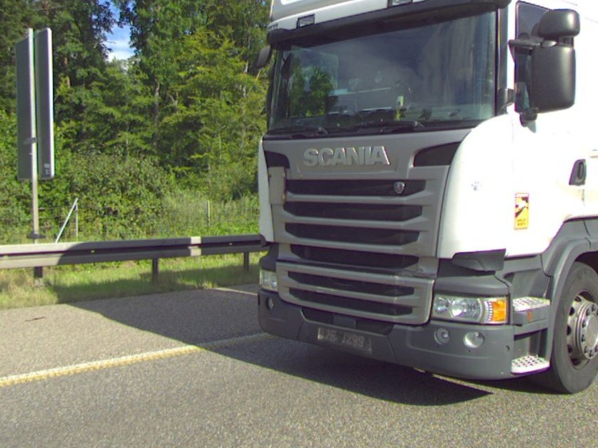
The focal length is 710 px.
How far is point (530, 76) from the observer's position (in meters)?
5.07

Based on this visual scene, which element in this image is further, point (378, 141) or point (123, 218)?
point (123, 218)

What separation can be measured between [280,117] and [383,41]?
5.84 ft

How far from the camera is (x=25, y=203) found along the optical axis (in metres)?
20.4

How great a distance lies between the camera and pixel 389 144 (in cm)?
515

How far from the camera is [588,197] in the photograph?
562cm

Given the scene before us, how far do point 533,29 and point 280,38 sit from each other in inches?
79.7

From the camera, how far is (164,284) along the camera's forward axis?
10660 millimetres

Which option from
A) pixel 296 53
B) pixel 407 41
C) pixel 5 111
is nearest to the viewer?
pixel 296 53

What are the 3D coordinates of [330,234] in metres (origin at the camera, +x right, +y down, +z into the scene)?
(0.23, 0.08, 5.69)

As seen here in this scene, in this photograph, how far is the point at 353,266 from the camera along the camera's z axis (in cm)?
553

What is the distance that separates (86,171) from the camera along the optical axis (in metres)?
19.7

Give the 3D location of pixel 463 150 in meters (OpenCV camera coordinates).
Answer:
(1.06, -0.47, 4.79)

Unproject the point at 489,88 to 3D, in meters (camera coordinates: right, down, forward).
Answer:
(1.27, -0.88, 4.93)

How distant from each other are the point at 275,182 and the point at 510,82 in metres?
2.07

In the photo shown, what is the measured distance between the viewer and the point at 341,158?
5.52m

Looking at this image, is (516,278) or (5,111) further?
(5,111)

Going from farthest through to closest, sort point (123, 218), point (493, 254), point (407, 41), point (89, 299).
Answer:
point (123, 218) → point (89, 299) → point (407, 41) → point (493, 254)

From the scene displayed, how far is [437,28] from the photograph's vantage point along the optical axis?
7.10m

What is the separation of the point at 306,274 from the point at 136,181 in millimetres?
14102

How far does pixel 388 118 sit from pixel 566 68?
1186mm

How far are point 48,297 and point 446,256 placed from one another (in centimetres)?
600

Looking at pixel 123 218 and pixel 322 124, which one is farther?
pixel 123 218
